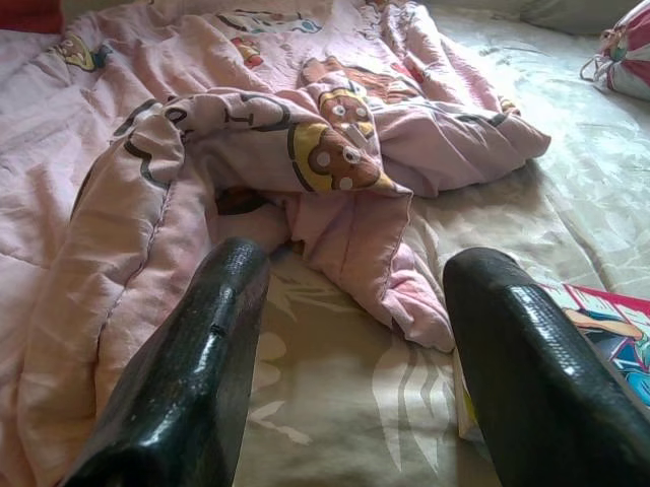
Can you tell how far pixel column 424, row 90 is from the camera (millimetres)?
669
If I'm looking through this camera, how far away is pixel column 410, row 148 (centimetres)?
40.5
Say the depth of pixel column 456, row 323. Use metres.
0.100
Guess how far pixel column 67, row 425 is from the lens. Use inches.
7.4
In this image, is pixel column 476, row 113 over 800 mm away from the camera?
Nope.
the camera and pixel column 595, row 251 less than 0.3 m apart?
Nope.
